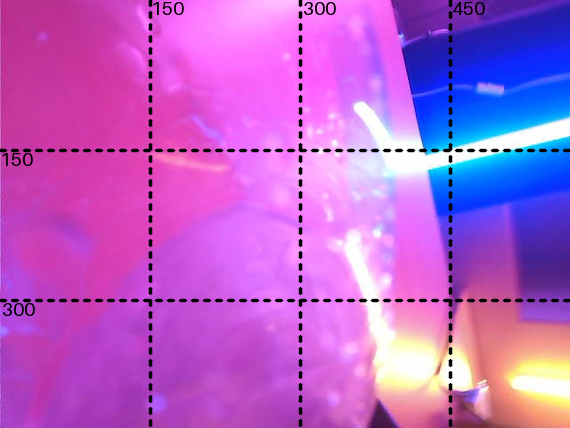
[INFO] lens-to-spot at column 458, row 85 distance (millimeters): 1067
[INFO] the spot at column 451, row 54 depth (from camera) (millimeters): 1059
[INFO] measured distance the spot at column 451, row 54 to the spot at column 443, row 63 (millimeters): 28
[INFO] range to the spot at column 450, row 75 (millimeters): 1067
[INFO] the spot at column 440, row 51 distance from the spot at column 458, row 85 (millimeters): 100
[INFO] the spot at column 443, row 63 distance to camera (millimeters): 1066
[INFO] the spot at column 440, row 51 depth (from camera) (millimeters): 1064
